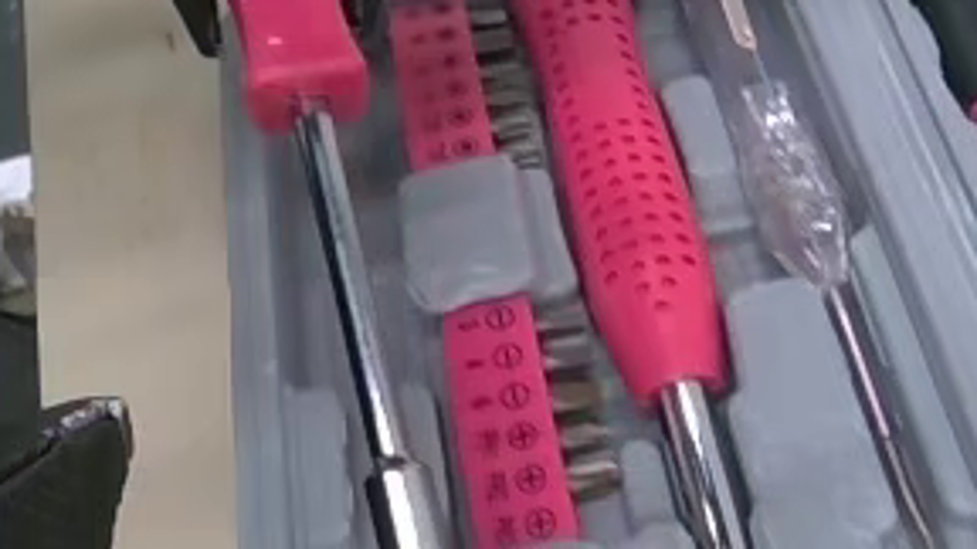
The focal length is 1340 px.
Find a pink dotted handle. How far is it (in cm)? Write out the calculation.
Location: (629, 205)
Edges: (563, 194), (681, 163)
Apparent size = sqrt((681 - 563)**2 + (194 - 163)**2) = 122 px
Actual size ~ 2.1 cm
Distance = focal length * actual size / apparent size = 1340 * 2.1 / 122 = 23.1 cm
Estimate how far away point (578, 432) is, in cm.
21.3
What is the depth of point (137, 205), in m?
0.271
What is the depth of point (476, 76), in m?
0.255
